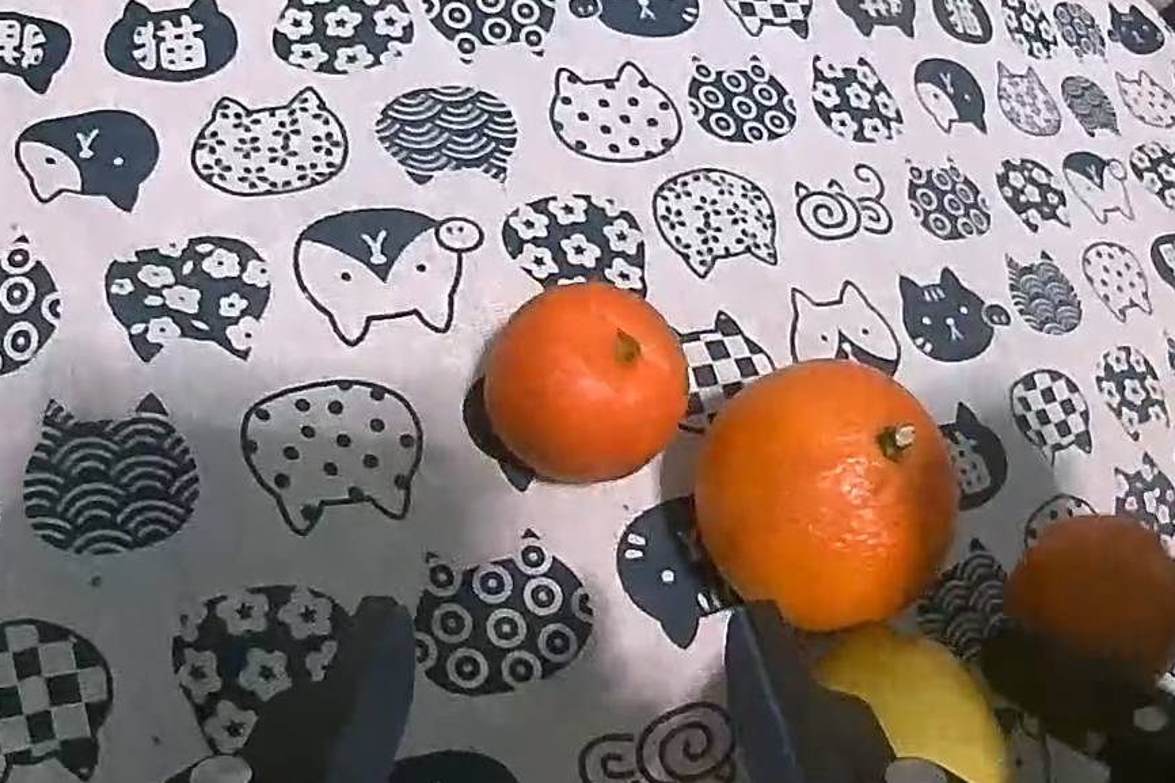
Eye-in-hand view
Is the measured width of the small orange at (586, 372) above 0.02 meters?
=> yes
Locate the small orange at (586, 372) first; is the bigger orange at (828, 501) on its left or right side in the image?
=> right
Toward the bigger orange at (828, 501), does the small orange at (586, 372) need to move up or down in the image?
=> down
